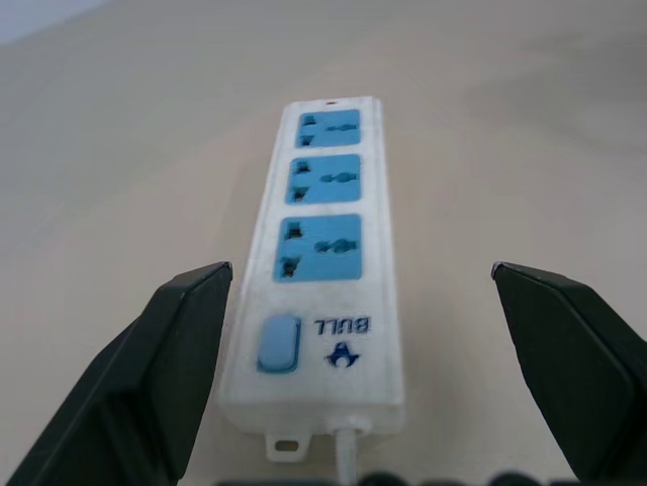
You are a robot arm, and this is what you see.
How far away does the power strip at [320, 253] sit from the point where this was shot?
A: 46 millimeters
B: 139 millimeters
C: 27 millimeters
D: 80 millimeters
=> B
Need depth of the point at [525, 331] from the camera.
A: 90 millimeters
B: 42 millimeters
C: 195 millimeters
=> A
Distance to the point at [285, 285] exceeds distance to the point at [561, 285] by how much?
A: 13 millimeters
B: 26 millimeters
C: 7 millimeters
D: 53 millimeters
=> D
Report the depth value at the point at [300, 200].
A: 162 millimeters
B: 299 millimeters
C: 88 millimeters
=> A
How far into the scene is the point at [360, 341], counting from the camera?
A: 44 millimeters
B: 113 millimeters
C: 71 millimeters
=> B
What distance is the point at [615, 464] from the camera at?
A: 41 millimeters
B: 17 millimeters
C: 27 millimeters
D: 64 millimeters
=> D
